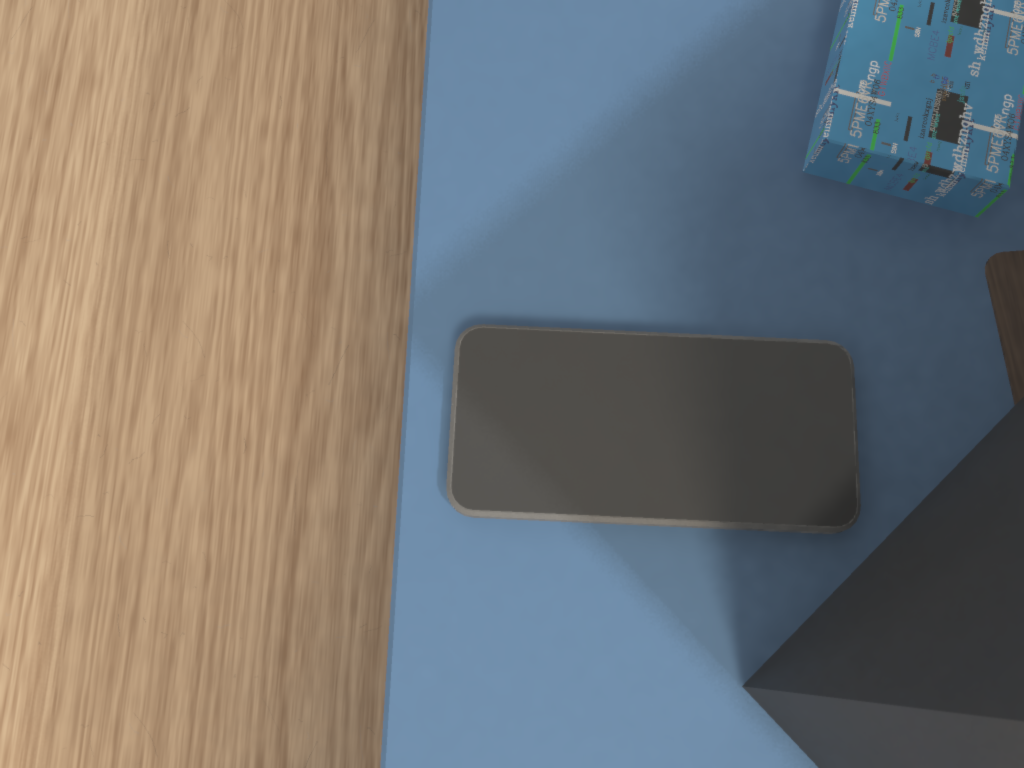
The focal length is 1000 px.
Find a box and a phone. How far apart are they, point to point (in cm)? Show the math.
Box: pixel (923, 100), depth ≈ 39.4 cm
Phone: pixel (653, 429), depth ≈ 37.8 cm
Difference in the image plane ≈ 16.8 cm
Depth difference = 39.4 − 37.8 = 1.6 cm
Distance = √(difference in the image plane² + depth difference²) = √(16.8² + 1.6²) = 16.9 cm
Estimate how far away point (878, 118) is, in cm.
39.2
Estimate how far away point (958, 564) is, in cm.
27.3
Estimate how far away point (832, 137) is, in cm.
38.9
